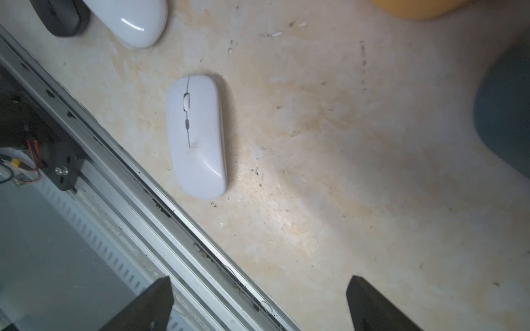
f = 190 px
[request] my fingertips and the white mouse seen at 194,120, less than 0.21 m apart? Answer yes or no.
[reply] Yes.
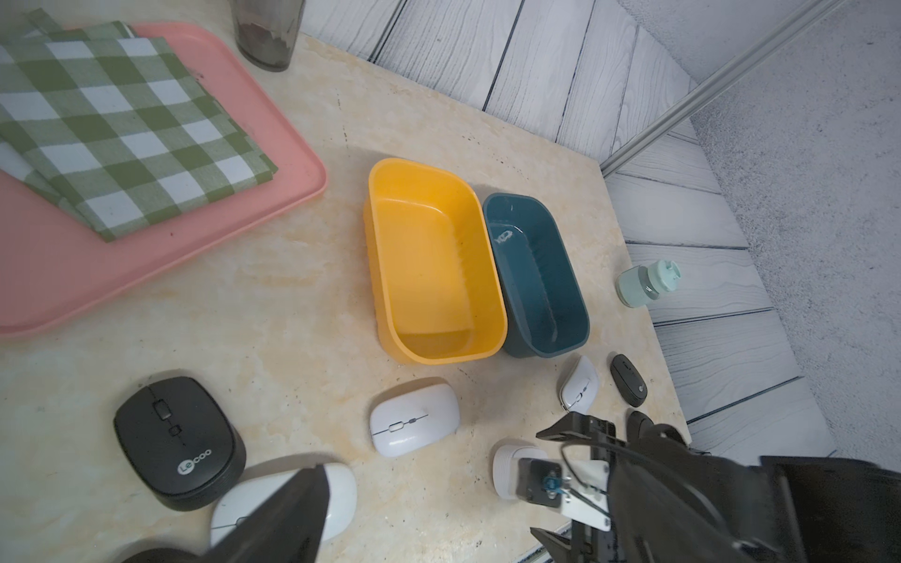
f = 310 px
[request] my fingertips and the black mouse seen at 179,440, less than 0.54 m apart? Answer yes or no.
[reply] Yes.
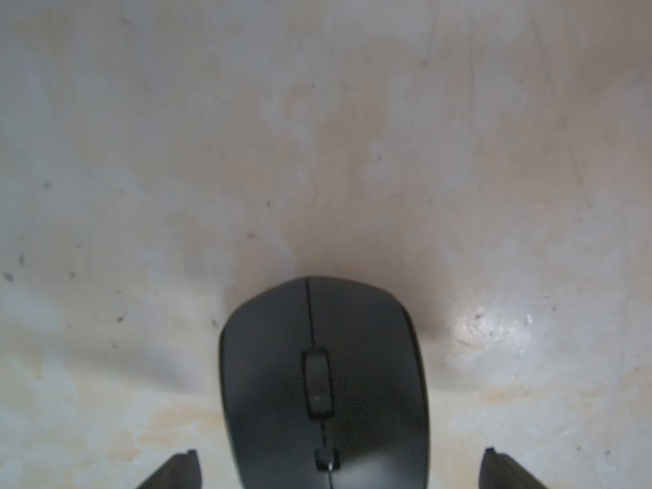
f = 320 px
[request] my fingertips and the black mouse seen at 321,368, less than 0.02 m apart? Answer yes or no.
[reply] No.
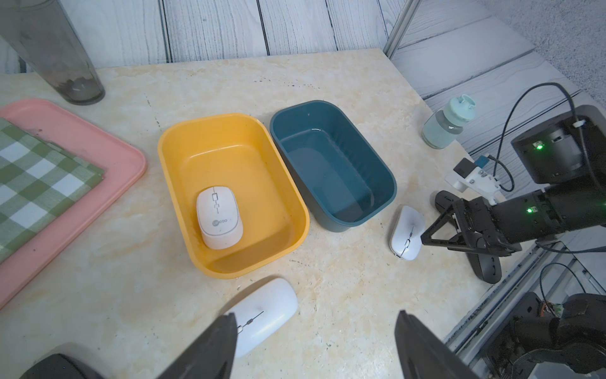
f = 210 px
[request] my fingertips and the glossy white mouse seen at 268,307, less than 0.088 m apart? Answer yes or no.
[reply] No.
